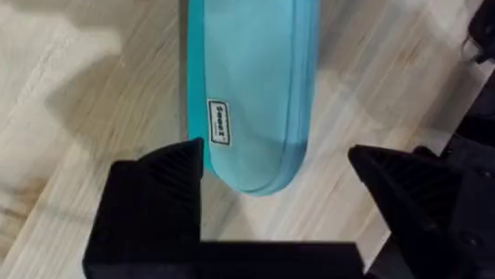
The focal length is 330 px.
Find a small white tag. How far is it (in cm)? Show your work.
Location: (218, 110)
Opposite edges: (218, 101), (221, 144)
Apparent span = √((221 − 218)² + (144 − 101)²) = 43 px
Physical span ≈ 3.2 cm
Depth = focal length × physical span ÷ apparent span = 330 × 3.2 ÷ 43 = 24.6 cm
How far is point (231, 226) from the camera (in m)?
0.316
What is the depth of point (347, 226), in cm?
36.2
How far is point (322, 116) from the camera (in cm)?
31.9
